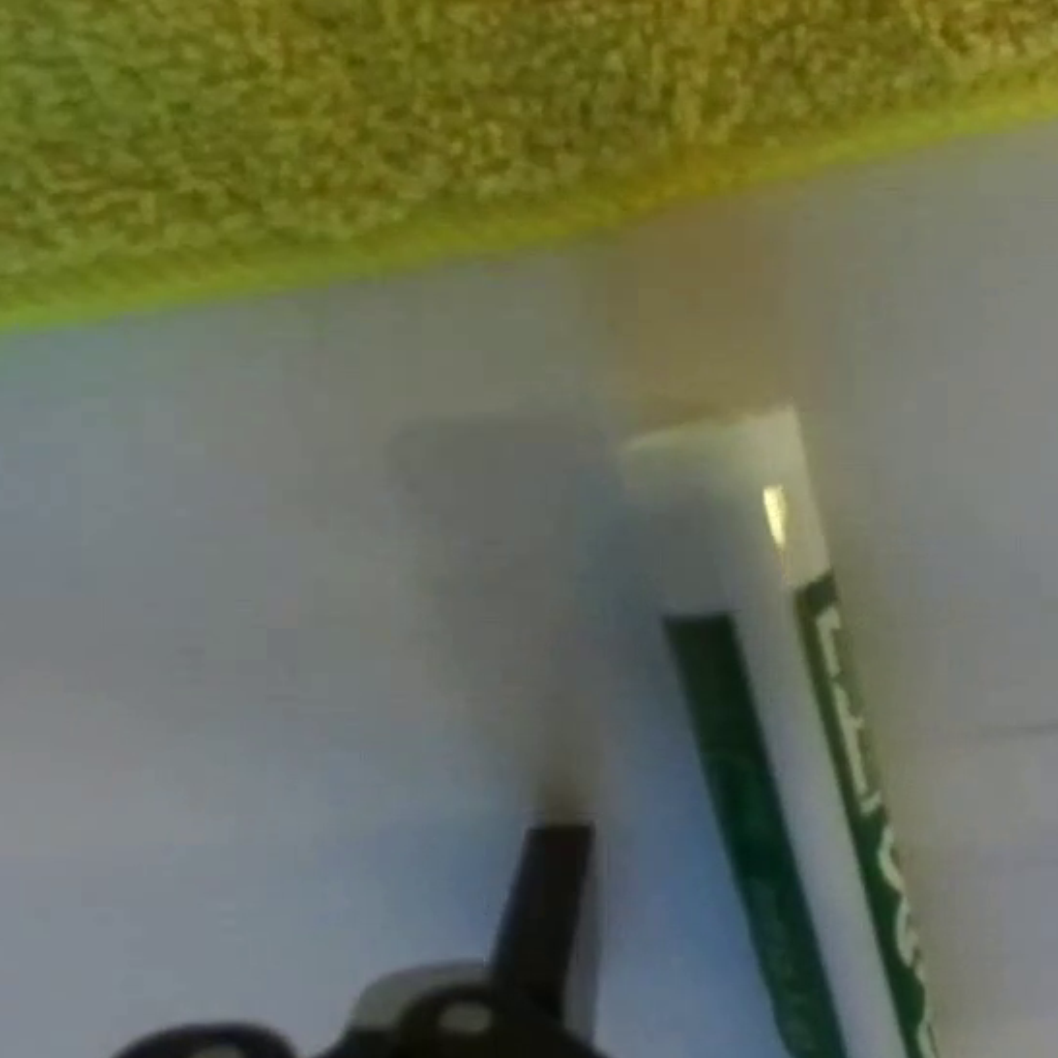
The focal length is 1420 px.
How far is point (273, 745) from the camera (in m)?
0.153
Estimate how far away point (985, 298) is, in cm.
14.6
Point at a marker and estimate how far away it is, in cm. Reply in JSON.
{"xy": [712, 474], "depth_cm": 14.2}
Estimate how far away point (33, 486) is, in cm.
14.5
